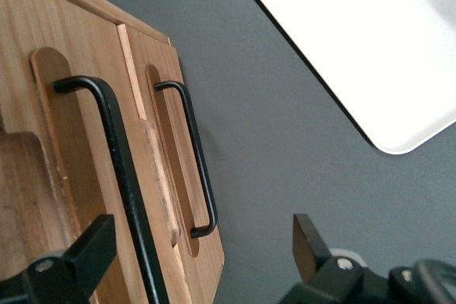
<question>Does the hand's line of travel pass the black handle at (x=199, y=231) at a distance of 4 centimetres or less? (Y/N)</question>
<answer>N</answer>
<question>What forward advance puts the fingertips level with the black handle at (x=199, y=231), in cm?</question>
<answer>15.8 centimetres</answer>
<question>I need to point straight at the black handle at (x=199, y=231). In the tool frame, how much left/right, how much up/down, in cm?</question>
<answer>left: 1.3 centimetres, down: 9.1 centimetres</answer>
